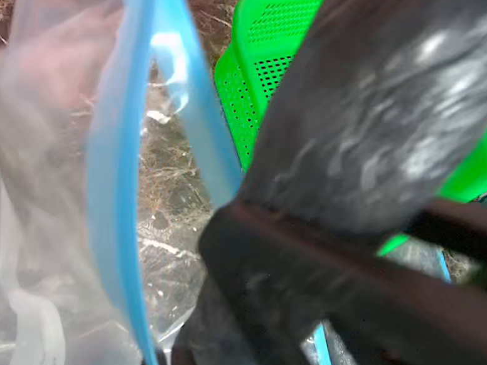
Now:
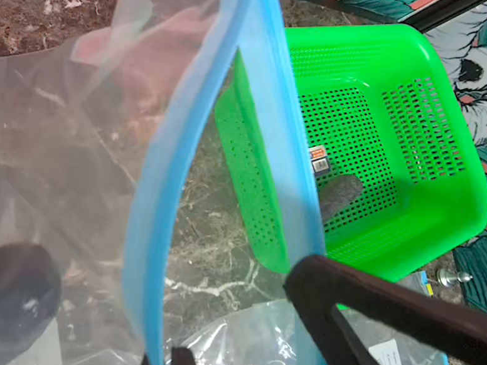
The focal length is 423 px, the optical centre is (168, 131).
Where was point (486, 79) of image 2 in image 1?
out of view
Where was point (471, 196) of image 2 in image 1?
[484, 150]
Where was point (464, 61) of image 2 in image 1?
hidden
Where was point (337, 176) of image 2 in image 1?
hidden
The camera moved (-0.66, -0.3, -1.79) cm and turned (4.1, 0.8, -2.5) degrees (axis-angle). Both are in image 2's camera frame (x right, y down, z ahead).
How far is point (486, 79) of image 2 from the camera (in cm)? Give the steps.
Same point in image 1: out of view, so can't triangulate
Estimated depth: about 70.8 cm
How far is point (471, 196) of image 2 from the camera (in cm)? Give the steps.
Same point in image 1: (484, 150)
Lens distortion: small
With the camera's turn undone = (484, 150) rotated by (-4.1, -0.8, 2.5) degrees = (475, 194)
Shift in x = 475 - 471 = 4 px, too small to triangulate
Estimated depth: about 55.8 cm
